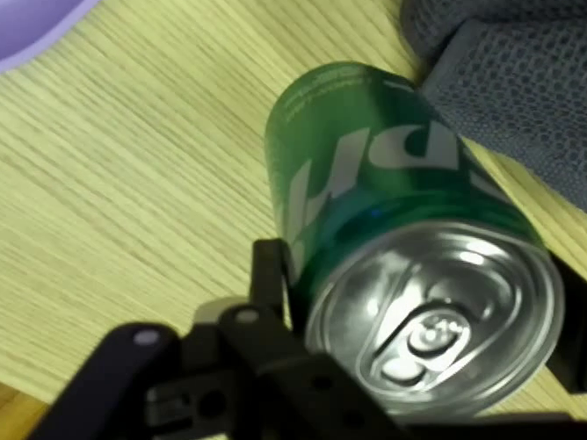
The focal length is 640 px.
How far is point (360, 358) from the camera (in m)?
0.142
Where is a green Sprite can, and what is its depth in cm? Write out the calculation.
Pixel: (427, 284)
Edge pixels: (307, 317), (483, 171)
Apparent span = √((483 - 307)² + (317 - 171)²) = 229 px
True span ≈ 5.3 cm
Distance from the camera = focal length × true span / apparent span = 640 × 5.3 / 229 = 14.8 cm
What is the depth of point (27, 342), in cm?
31.3
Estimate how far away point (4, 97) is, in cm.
25.3
